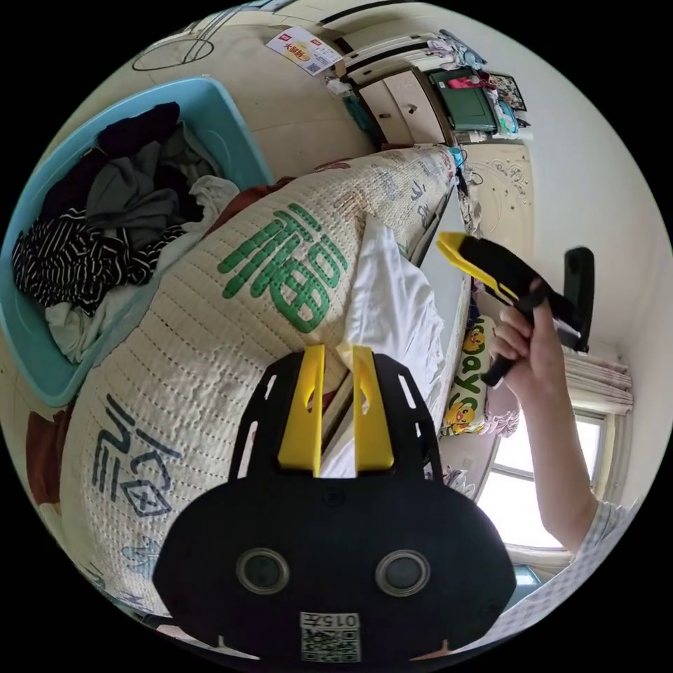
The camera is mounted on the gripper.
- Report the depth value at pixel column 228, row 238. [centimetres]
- ~10.9 cm
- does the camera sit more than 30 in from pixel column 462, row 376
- Yes
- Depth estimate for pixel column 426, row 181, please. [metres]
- ~0.340 m
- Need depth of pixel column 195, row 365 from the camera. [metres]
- ~0.091 m
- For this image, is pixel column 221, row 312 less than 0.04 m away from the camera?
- No
